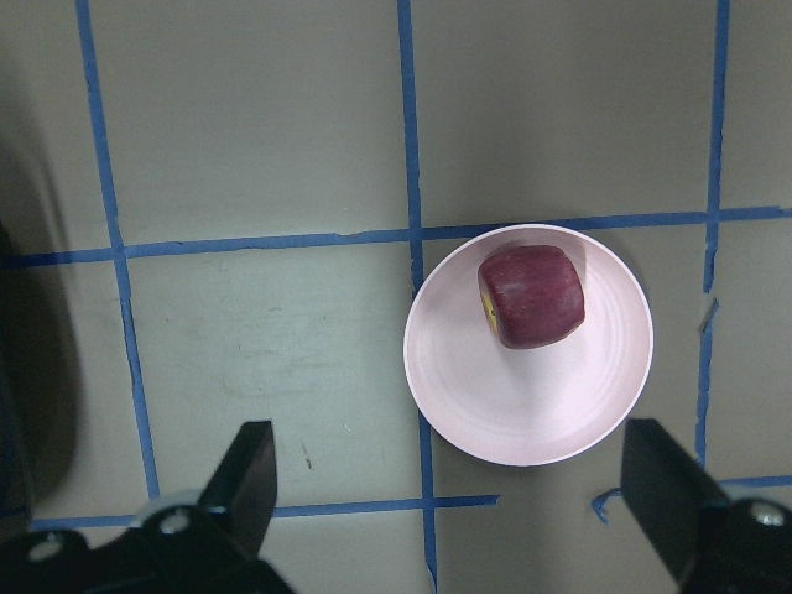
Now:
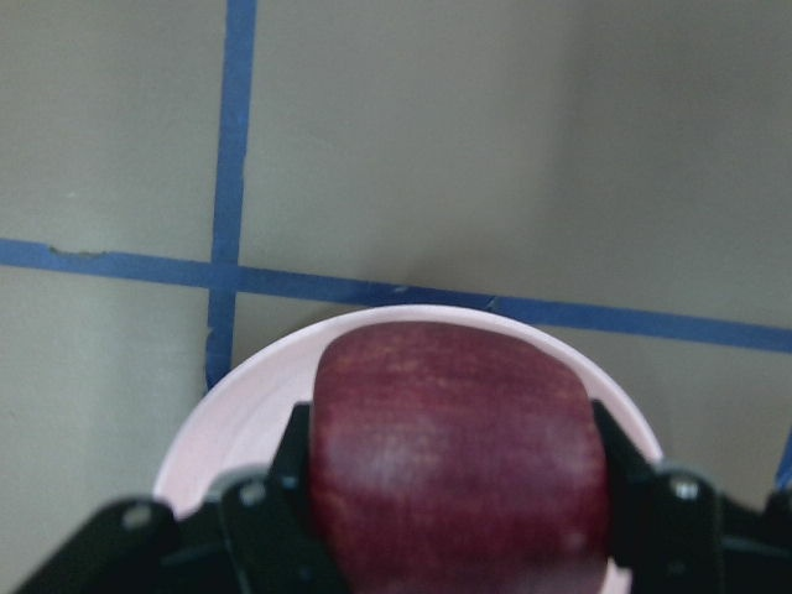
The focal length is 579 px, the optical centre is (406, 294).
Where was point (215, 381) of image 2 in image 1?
[420, 283]
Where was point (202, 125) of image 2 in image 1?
[398, 167]
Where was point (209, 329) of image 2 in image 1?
[412, 260]
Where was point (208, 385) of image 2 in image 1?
[415, 286]
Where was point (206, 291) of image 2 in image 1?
[408, 242]
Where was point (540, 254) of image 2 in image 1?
[559, 197]
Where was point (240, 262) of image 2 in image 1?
[422, 226]
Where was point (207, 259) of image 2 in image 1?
[407, 227]
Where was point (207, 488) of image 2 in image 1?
[424, 332]
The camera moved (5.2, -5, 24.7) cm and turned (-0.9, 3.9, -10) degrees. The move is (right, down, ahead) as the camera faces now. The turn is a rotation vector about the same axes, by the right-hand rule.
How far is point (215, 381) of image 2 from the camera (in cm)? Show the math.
Match in image 1: (420, 283)
Lens distortion: small
Without the rotation = (420, 283) rotated by (0.9, -3.9, 10) degrees = (383, 273)
Shift in x = 383 - 215 = 168 px
Pixels from centre = 383 - 406 = -23 px
Depth = (focal length * move right - pixels from centre * move ahead) / shift = (579 * 5.2 - (-23) * 24.7) / 168 = (3010.8 - (-568.1)) / 168 = 3578.9 / 168 = 21.3 cm
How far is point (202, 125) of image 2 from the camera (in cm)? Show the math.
Match in image 1: (398, 167)
Lens distortion: small
Without the rotation = (398, 167) rotated by (0.9, -3.9, 10) degrees = (382, 154)
Shift in x = 382 - 202 = 180 px
Pixels from centre = 382 - 406 = -24 px
Depth = (focal length * move right - pixels from centre * move ahead) / shift = (579 * 5.2 - (-24) * 24.7) / 180 = (3010.8 - (-592.8)) / 180 = 3603.6 / 180 = 20.0 cm
